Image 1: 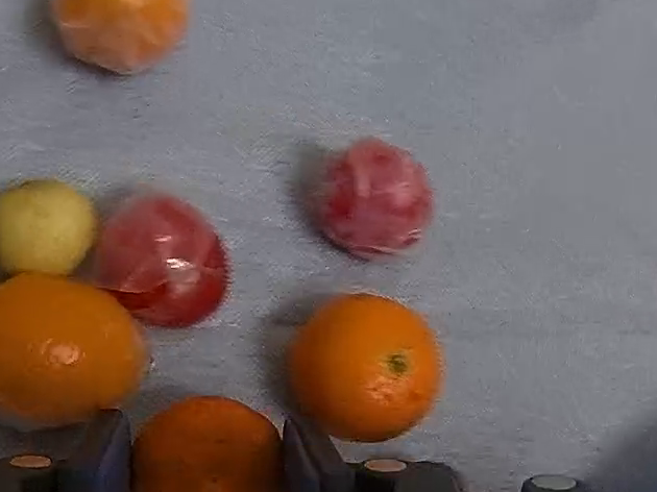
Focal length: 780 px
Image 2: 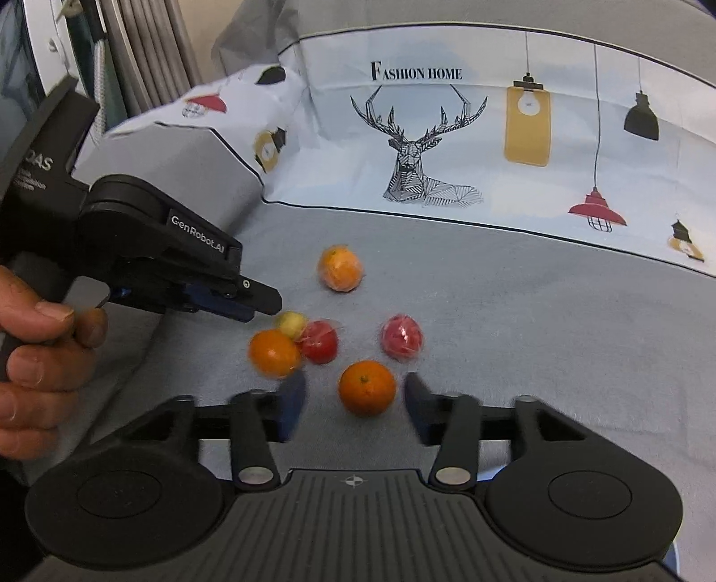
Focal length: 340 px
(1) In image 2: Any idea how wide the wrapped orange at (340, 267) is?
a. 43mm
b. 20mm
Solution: a. 43mm
